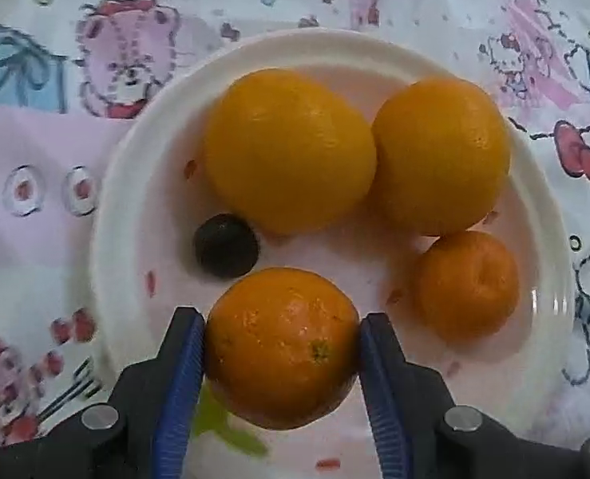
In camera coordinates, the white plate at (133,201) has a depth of 164 millimeters.
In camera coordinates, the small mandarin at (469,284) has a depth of 179 millimeters.
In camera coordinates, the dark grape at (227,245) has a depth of 173 millimeters.
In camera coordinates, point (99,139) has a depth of 174 millimeters.
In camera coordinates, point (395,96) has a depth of 181 millimeters.
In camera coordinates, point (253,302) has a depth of 117 millimeters.
